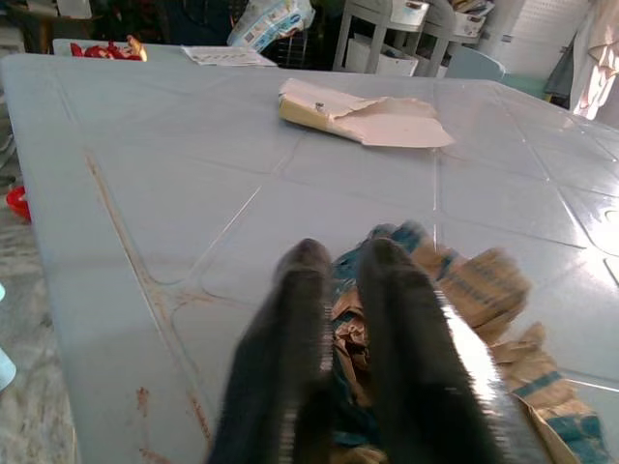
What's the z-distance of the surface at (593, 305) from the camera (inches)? 8.1 inches
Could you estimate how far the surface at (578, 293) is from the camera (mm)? 210 millimetres
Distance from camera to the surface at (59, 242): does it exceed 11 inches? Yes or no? no
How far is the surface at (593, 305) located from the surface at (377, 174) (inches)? 5.9 inches
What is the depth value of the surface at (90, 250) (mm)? 164 millimetres
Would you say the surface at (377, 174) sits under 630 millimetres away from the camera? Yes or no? yes
